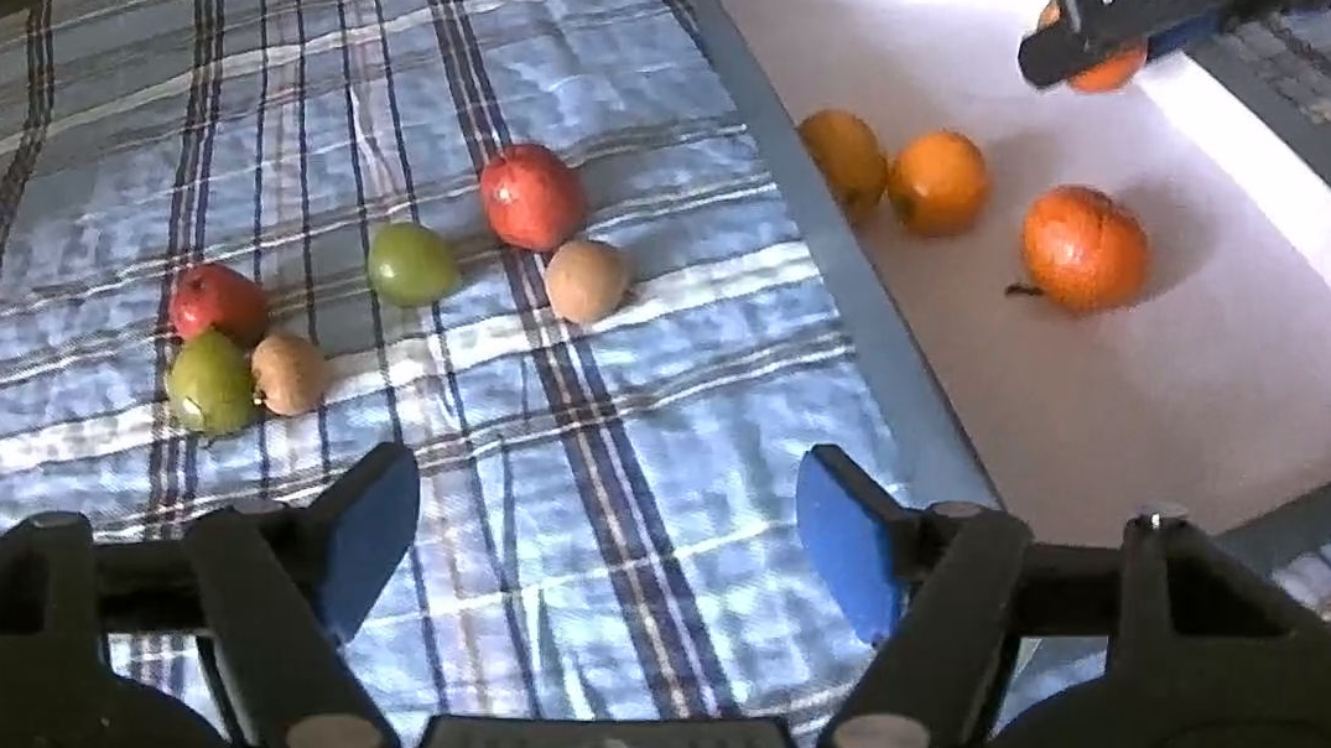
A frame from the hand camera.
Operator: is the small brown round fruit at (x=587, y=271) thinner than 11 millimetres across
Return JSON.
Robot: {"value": false}
